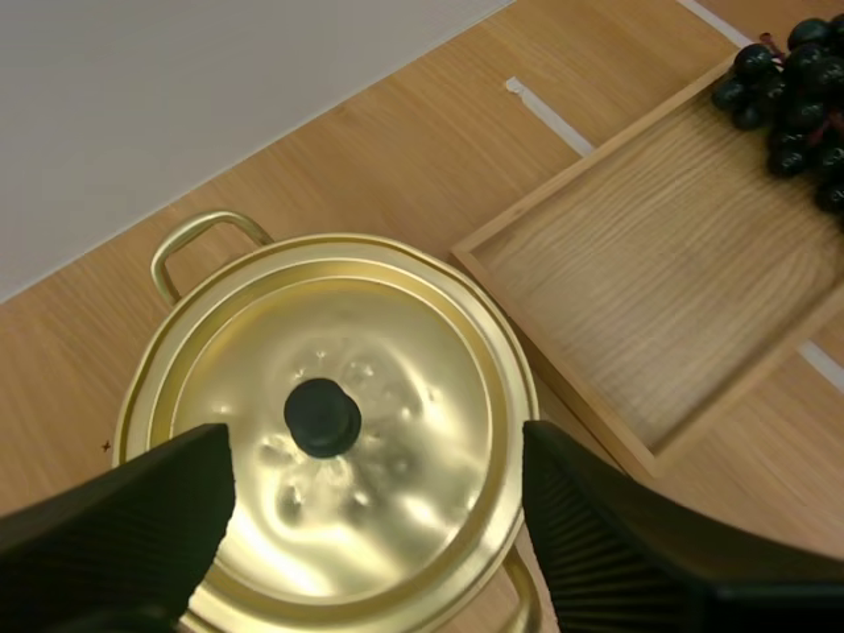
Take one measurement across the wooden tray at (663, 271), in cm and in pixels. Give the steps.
Actual size: about 15.8 cm
Opposite edges: (589, 156), (751, 387)
Size in pixels = sqrt((751 - 589)^2 + (387 - 156)^2) = 282 px
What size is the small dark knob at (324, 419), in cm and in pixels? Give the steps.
Actual size: about 2.9 cm
Opposite edges: (305, 381), (340, 452)
Size in pixels = sqrt((340 - 305)^2 + (452 - 381)^2) = 79 px
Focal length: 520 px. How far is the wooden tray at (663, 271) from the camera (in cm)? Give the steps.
Depth = focal length * actual size / size in pixels = 520 * 15.8 / 282 = 29.1 cm
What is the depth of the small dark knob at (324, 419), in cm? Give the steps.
Depth = focal length * actual size / size in pixels = 520 * 2.9 / 79 = 19.1 cm
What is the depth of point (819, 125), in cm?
30.1
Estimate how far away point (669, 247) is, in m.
0.307
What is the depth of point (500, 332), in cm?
21.9
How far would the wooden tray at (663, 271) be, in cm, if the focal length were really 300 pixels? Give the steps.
Depth = focal length * actual size / size in pixels = 300 * 15.8 / 282 = 16.8 cm
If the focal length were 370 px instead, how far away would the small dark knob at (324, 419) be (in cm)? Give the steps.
Depth = focal length * actual size / size in pixels = 370 * 2.9 / 79 = 13.6 cm
